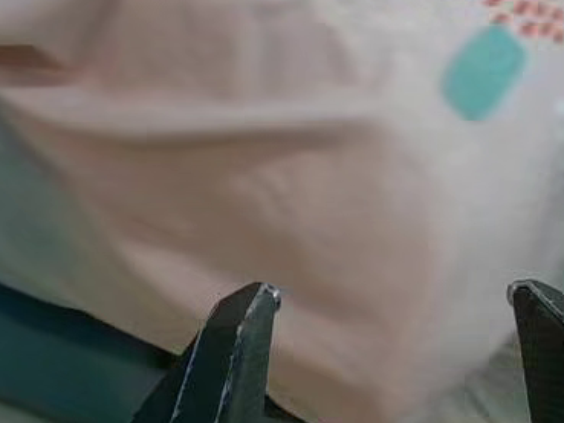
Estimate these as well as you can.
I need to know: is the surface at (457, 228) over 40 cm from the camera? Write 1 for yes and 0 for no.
0
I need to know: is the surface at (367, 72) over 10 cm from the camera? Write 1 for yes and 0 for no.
1
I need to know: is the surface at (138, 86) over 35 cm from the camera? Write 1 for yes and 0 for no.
0
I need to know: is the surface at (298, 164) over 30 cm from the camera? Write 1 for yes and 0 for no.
0
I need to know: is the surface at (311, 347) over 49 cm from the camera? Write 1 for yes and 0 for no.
0
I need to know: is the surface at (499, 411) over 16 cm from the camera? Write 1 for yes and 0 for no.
1
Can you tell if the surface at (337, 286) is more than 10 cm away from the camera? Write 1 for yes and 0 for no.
1
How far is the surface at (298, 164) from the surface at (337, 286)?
roughly 4.6 cm
